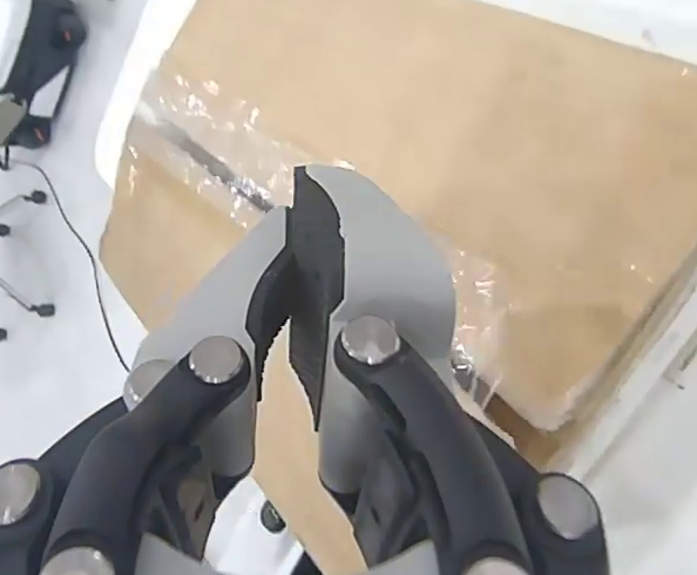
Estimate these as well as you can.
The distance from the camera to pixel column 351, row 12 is 25.6 centimetres.
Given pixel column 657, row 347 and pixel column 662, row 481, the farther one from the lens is pixel column 662, row 481.
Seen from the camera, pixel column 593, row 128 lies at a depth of 18.7 centimetres.
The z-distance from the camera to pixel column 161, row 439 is 7.5 centimetres.
